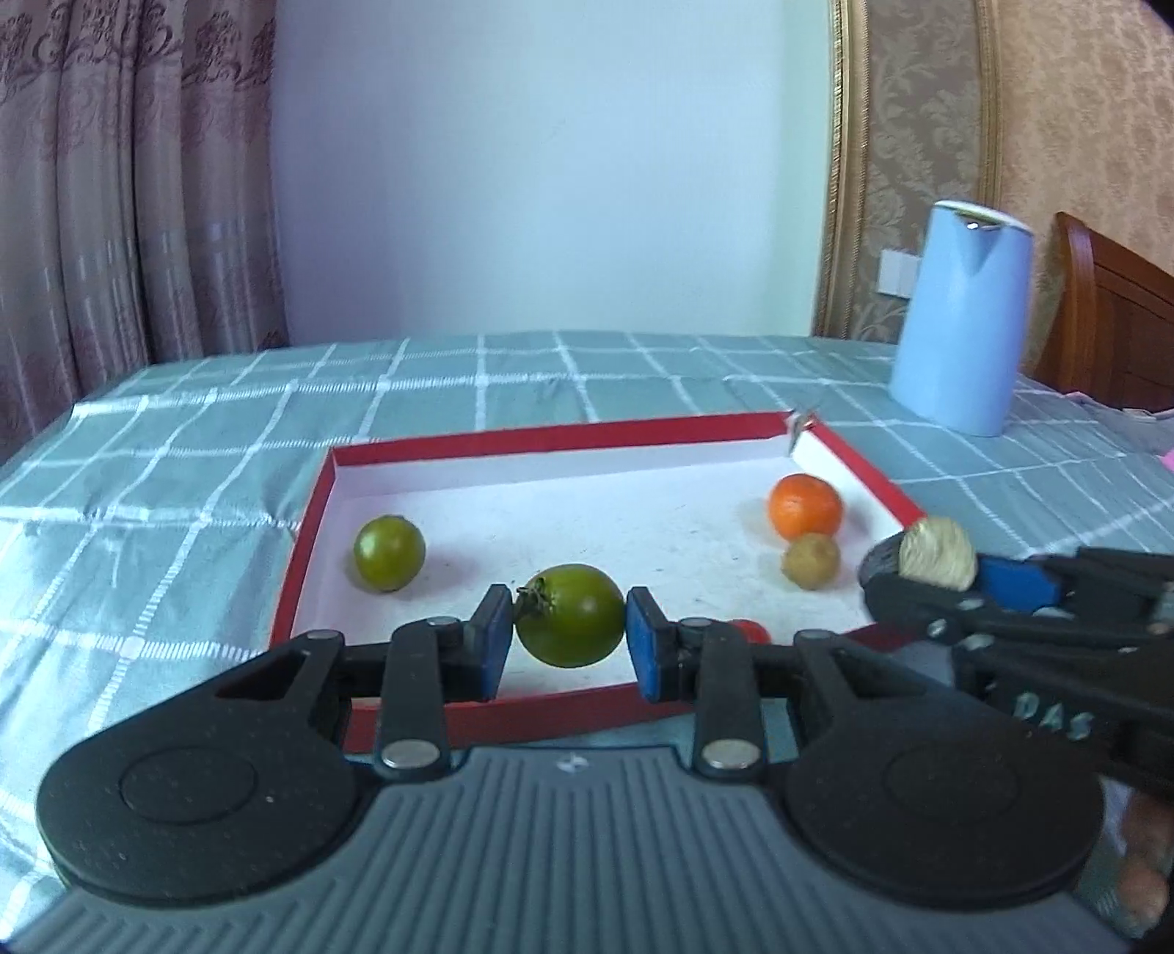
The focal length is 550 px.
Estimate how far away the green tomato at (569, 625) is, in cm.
15.7
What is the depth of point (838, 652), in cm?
8.7
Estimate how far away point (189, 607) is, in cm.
21.9
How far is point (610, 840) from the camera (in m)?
0.05
